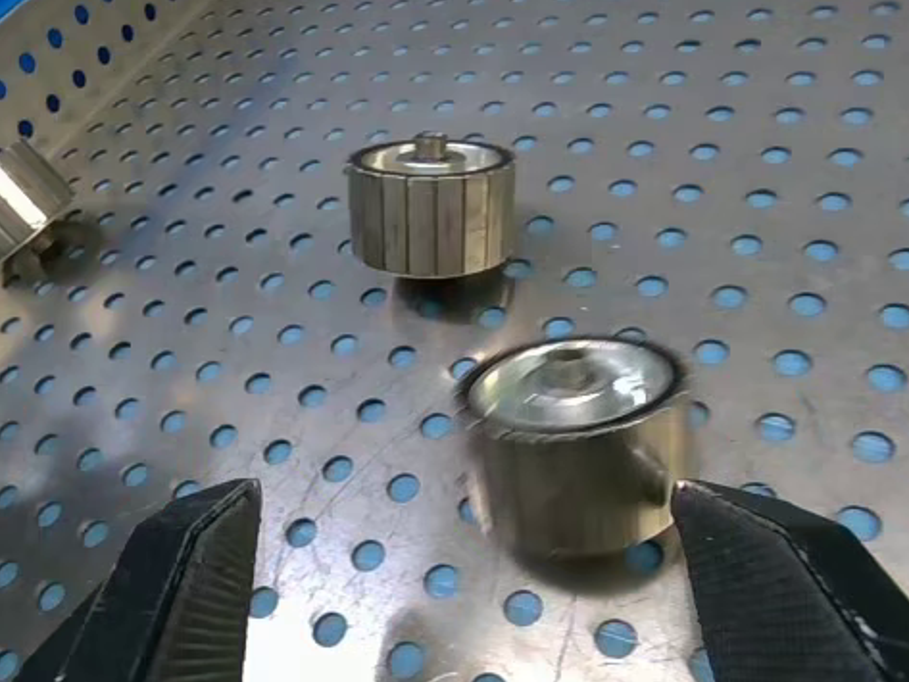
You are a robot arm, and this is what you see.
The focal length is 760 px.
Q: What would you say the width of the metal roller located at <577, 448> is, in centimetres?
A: About 3.5 centimetres, judging by the image.
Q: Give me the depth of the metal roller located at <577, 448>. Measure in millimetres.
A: Approximately 115 millimetres.
